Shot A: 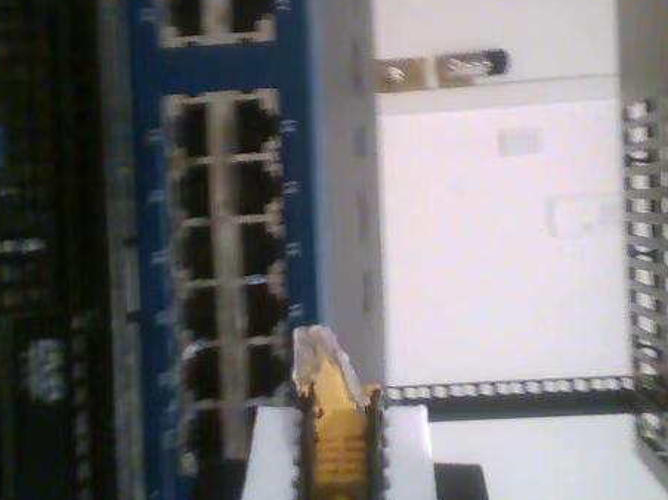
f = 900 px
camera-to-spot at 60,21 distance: 198 mm
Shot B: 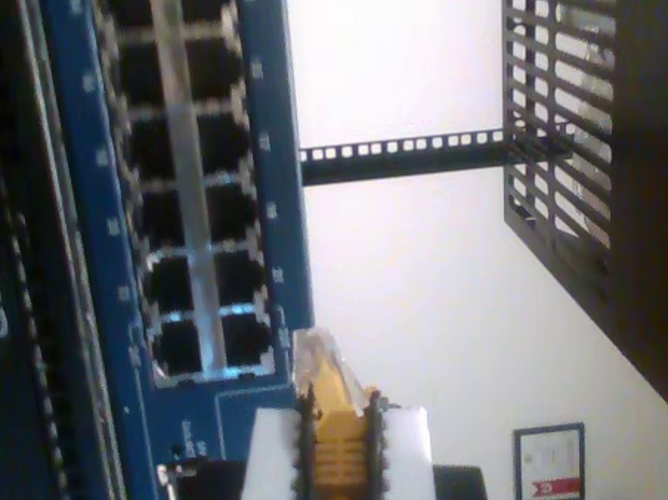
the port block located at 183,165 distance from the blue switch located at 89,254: 26 mm
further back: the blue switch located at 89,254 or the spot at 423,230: the spot at 423,230
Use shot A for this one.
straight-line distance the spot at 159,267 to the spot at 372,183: 169 mm
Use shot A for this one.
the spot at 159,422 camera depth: 209 mm
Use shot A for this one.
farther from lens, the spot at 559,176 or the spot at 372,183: the spot at 559,176
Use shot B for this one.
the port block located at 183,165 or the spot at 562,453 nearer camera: the port block located at 183,165
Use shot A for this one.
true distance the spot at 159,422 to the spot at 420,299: 801 mm
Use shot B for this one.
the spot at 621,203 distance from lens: 409 mm
